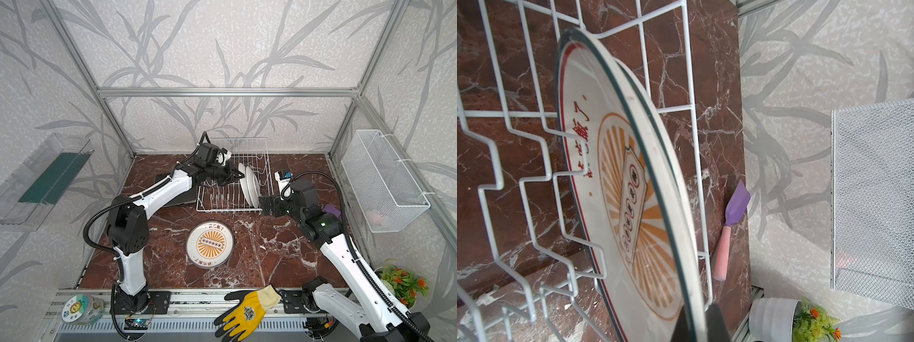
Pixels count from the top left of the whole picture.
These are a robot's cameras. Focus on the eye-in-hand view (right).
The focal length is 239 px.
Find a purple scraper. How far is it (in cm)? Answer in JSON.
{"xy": [731, 220], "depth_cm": 52.1}
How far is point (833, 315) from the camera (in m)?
0.618
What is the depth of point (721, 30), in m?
0.484
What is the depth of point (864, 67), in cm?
49.4
